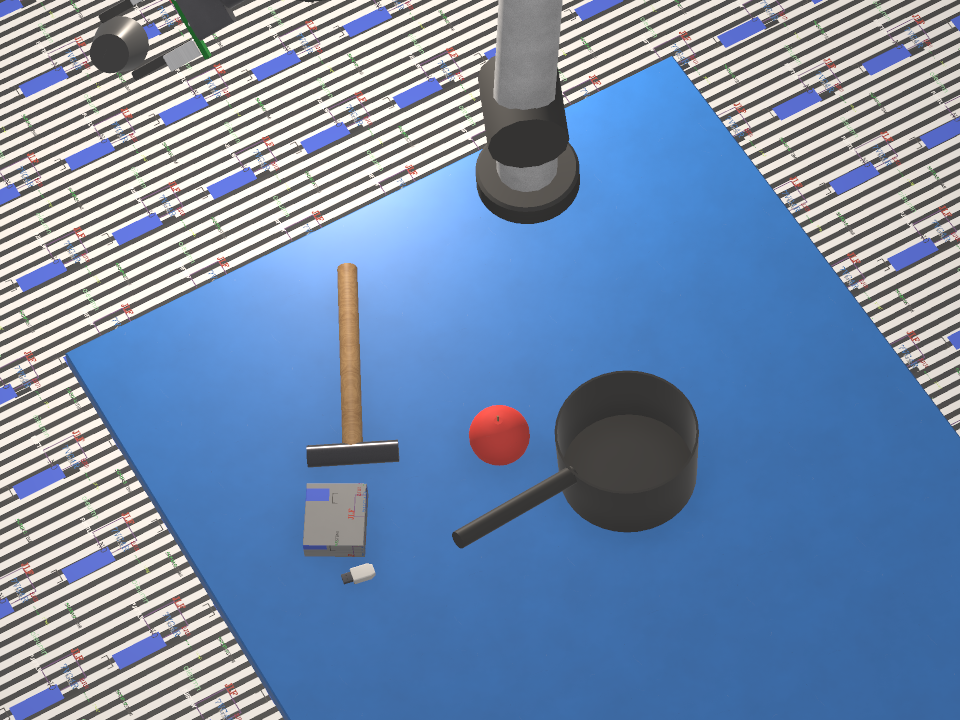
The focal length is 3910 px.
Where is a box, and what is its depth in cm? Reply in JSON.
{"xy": [335, 520], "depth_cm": 463.3}
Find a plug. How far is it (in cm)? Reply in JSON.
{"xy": [359, 574], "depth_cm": 461.2}
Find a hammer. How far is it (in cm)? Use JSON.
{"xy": [350, 389], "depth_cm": 473.3}
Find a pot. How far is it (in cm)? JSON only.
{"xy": [614, 457], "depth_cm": 468.8}
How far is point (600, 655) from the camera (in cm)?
455.0
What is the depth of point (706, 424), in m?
4.71
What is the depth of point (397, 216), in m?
4.90
